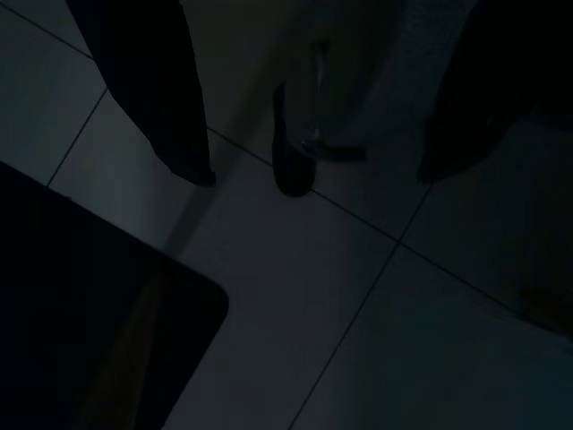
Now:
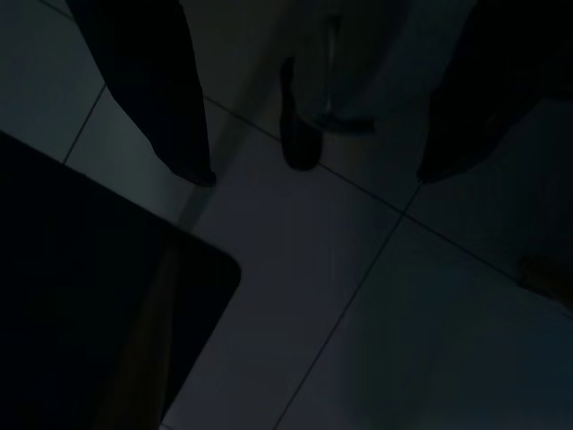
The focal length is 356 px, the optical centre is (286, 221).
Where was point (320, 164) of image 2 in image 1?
[312, 190]
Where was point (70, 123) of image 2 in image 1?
[57, 145]
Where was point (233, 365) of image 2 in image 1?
[218, 403]
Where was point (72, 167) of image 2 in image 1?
[56, 191]
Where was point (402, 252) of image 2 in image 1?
[398, 282]
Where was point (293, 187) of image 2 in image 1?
[285, 214]
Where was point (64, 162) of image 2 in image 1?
[47, 185]
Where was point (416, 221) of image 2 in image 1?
[412, 250]
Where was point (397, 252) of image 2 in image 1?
[392, 282]
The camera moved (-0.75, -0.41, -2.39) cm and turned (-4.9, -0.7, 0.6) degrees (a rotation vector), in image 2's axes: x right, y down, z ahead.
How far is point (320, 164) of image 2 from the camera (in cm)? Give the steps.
In image 1: (312, 190)
Lens distortion: small
Corrected for the turn = (312, 190) rotated by (4.9, 0.7, -0.6) degrees = (316, 159)
Parallax in y = 159 − 164 = -5 px, too small to triangulate
Estimated depth ≈ 63.7 cm
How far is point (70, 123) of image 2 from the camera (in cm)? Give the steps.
In image 1: (57, 145)
Lens distortion: small
Corrected for the turn = (57, 145) rotated by (4.9, 0.7, -0.6) degrees = (57, 116)
Parallax in x = 57 − 70 = -13 px
Pixels from centre = 57 − 286 = -229 px
Depth = (focal length × move right − pixels from centre × move ahead) / parallax = (356 × (-0.75) − (-229) × (-2.39)) / (-13) = (-267 − 547.31) / (-13) = -814.31 / (-13) = 62.6 cm
